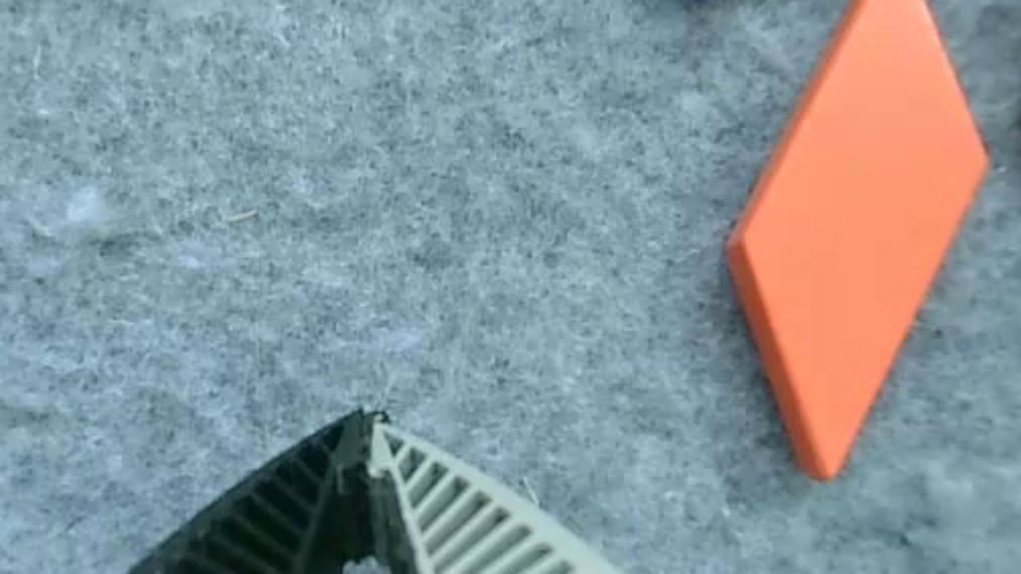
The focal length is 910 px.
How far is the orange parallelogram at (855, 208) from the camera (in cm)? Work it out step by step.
True size ≈ 2.6 cm
Endpoints: (767, 165), (944, 252)
Size in pixels = sqrt((944 - 767)^2 + (252 - 165)^2) = 197 px
Distance = focal length * true size / size in pixels = 910 * 2.6 / 197 = 12.0 cm
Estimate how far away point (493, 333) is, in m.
0.134
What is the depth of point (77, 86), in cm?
14.1
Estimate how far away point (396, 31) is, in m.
0.139
